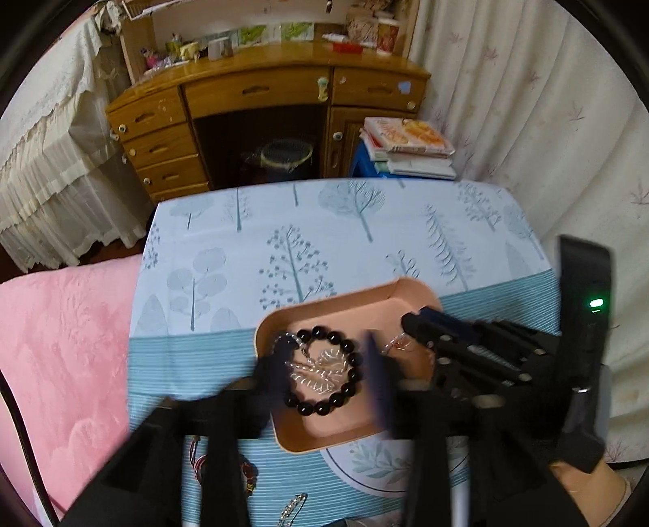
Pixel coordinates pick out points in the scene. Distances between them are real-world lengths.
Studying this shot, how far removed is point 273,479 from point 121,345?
14.52 inches

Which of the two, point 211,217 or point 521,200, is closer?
point 211,217

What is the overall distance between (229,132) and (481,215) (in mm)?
1102

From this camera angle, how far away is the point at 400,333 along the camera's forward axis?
0.831 feet

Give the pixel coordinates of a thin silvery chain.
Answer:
(316,371)

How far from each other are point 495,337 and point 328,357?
15.7 centimetres

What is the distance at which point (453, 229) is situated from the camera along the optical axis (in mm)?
330

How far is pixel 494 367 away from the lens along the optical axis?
10.8 cm

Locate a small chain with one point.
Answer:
[294,505]

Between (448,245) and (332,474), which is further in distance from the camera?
(448,245)

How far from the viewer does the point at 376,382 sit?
85mm

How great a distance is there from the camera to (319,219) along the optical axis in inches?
12.73

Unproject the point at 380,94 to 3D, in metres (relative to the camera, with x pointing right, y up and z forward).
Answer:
(0.197, 0.622, 0.678)

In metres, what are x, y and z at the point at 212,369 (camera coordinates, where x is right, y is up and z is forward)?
(-0.116, -0.098, 0.229)

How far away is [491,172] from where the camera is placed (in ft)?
1.779

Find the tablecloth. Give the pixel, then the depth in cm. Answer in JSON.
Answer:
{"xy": [252, 227], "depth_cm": 31.3}

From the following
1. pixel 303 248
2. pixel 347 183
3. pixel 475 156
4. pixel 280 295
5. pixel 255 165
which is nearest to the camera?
pixel 280 295

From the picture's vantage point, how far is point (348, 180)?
1.189 feet

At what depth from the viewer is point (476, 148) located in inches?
22.45

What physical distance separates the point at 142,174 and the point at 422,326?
115.4cm
